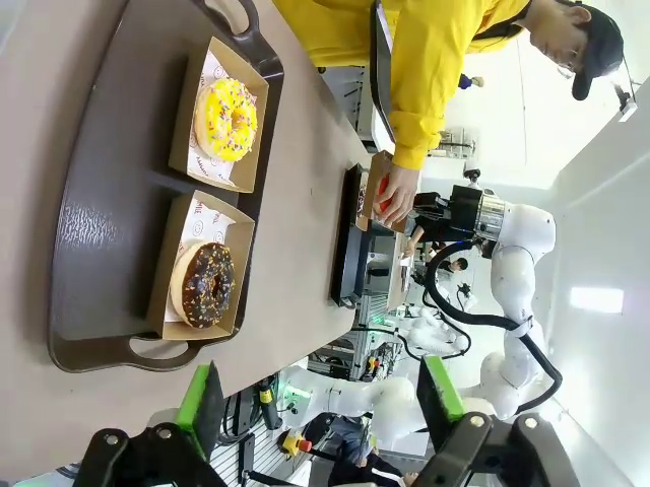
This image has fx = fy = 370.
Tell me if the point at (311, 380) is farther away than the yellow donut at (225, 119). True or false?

true

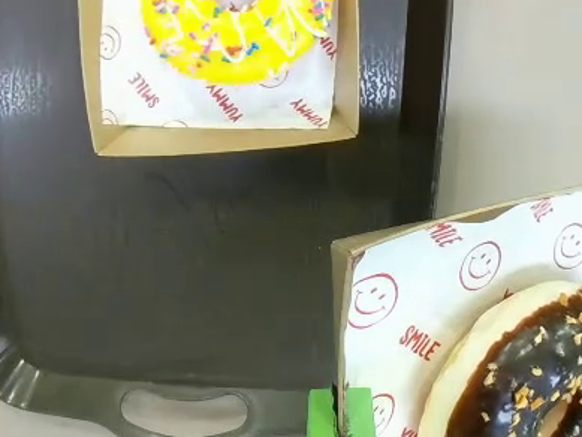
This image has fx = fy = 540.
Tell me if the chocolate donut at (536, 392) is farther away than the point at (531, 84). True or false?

false

